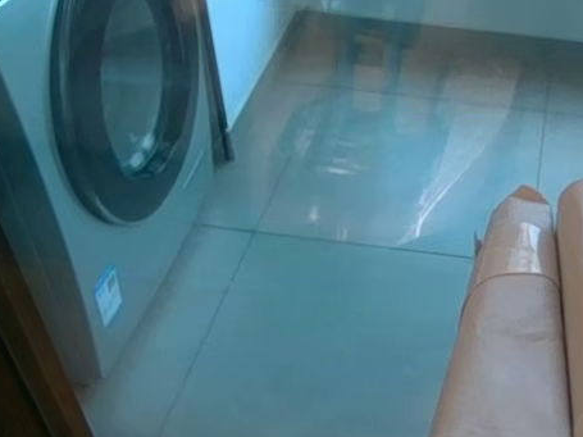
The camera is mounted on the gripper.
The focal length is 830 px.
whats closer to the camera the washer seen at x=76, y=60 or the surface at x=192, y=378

washer seen at x=76, y=60

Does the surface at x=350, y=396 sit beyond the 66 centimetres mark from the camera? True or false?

true

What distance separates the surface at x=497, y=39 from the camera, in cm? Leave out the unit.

68

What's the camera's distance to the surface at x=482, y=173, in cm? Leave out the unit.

77

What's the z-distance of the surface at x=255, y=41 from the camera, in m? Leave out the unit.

0.76

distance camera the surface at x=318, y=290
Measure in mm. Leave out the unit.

945

